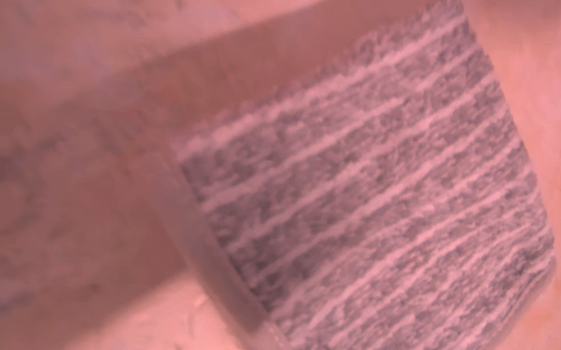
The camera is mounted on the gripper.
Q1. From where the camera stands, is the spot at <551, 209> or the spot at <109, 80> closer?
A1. the spot at <109, 80>

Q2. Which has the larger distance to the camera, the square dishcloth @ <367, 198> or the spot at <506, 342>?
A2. the spot at <506, 342>

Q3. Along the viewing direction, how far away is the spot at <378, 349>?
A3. ~13.5cm

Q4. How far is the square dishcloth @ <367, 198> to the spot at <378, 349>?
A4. ~5.1cm

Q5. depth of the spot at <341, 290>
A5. ~12.6cm

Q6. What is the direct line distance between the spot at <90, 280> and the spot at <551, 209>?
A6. ~21.0cm

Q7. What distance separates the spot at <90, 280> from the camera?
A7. ~12.1cm

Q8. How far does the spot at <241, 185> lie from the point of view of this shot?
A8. ~10.8cm

